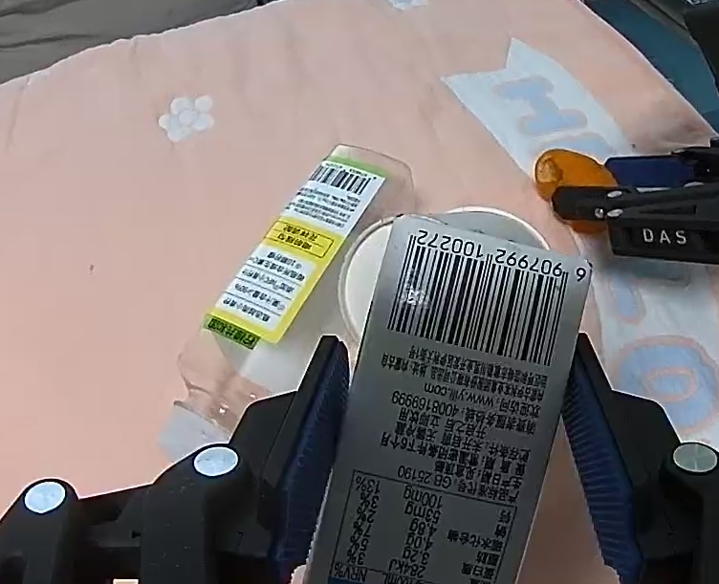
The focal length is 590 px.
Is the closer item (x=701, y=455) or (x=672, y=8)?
(x=701, y=455)

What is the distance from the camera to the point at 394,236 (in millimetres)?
115

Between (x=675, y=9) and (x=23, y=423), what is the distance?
121.7 cm

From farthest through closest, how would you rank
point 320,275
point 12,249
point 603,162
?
point 603,162 → point 12,249 → point 320,275

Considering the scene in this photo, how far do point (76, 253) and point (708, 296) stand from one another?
1.161 ft

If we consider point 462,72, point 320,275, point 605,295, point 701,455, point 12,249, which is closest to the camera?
point 701,455

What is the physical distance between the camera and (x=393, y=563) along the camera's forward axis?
0.107 metres

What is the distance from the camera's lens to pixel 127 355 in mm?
277

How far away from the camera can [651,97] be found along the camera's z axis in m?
0.376

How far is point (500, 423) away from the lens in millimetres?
108

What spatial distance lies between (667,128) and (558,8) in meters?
0.168

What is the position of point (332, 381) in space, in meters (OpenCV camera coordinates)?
(-0.005, 0.017, 0.110)

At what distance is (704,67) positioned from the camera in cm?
90.1

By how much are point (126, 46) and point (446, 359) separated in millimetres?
432

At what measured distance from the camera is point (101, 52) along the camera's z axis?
1.397ft

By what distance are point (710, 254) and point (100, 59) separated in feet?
1.470

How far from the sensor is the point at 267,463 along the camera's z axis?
0.087 m

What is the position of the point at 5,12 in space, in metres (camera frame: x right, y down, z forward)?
(-0.671, -0.465, 0.845)

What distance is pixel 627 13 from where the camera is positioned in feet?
3.322

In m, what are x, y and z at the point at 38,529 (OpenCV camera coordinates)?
(-0.046, 0.035, 0.069)

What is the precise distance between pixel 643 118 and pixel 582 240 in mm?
133

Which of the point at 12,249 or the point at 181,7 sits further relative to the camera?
the point at 181,7

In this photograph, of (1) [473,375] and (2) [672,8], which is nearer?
(1) [473,375]
